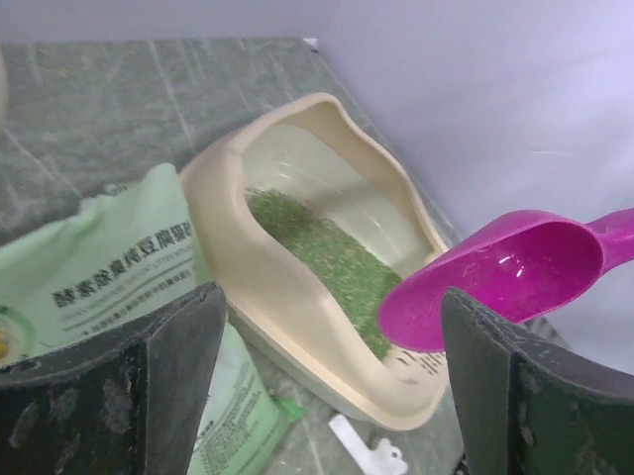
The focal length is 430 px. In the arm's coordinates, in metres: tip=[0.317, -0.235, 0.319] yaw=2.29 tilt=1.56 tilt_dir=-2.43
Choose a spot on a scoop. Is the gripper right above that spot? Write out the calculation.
Scoop: at (535, 257)
Where the gripper would land: (134, 451)
Error right in the image ≈ 0.114 m
Error up in the image ≈ 0.053 m
Image right, in the arm's axes = (cos(yaw), sin(yaw)) = (cos(2.29), sin(2.29)) = (-0.659, 0.752)
Image up, in the arm's axes = (-sin(yaw), cos(yaw)) = (-0.752, -0.659)
Move = error right × image right + error up × image up = 0.114 × (-0.659, 0.752) + 0.053 × (-0.752, -0.659) = (-0.115, 0.051) m
Goal = tip + move = (0.317, -0.235) + (-0.115, 0.051) = (0.202, -0.184) m
Length of the move = √((-0.115)² + 0.051²) = 0.126 m
Lined up (within 0.02 m)? 0.126 ≥ 0.02, so no
